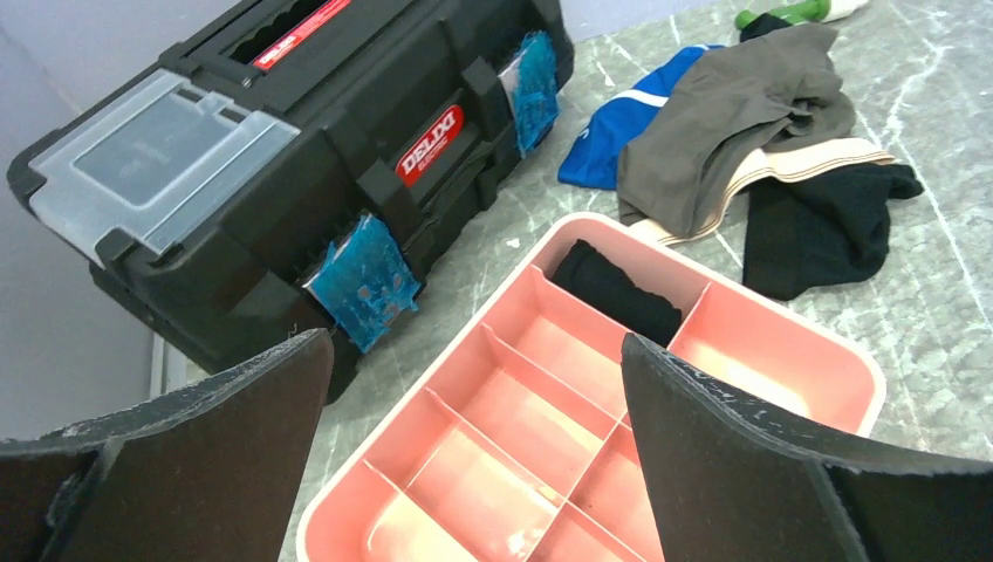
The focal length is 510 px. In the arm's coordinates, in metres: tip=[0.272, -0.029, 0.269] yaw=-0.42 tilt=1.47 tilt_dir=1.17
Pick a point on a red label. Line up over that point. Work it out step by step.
Red label: pixel (429, 143)
Going straight down, the gripper lands at: (528, 503)
Error right in the image ~ -0.057 m
Error up in the image ~ 0.216 m
Image right, in the arm's axes = (cos(yaw), sin(yaw)) = (cos(-0.42), sin(-0.42)) = (0.913, -0.408)
Image up, in the arm's axes = (-sin(yaw), cos(yaw)) = (0.408, 0.913)
Move = error right * image right + error up * image up = -0.057 * (0.913, -0.408) + 0.216 * (0.408, 0.913) = (0.036, 0.220) m
Target = tip + move = (0.272, -0.029) + (0.036, 0.220) = (0.308, 0.191) m
Distance to move = sqrt(0.036**2 + 0.220**2) = 0.223 m
Already lined up (within 0.02 m)? 0.223 >= 0.02, so no
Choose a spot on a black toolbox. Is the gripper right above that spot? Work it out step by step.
Black toolbox: pixel (293, 151)
Going straight down, the gripper lands at: (528, 503)
Error right in the image ~ -0.115 m
Error up in the image ~ 0.147 m
Image right, in the arm's axes = (cos(yaw), sin(yaw)) = (cos(-0.42), sin(-0.42)) = (0.913, -0.408)
Image up, in the arm's axes = (-sin(yaw), cos(yaw)) = (0.408, 0.913)
Move = error right * image right + error up * image up = -0.115 * (0.913, -0.408) + 0.147 * (0.408, 0.913) = (-0.045, 0.181) m
Target = tip + move = (0.272, -0.029) + (-0.045, 0.181) = (0.227, 0.152) m
Distance to move = sqrt((-0.045)**2 + 0.181**2) = 0.187 m
Lined up (within 0.02 m)? 0.187 >= 0.02, so no
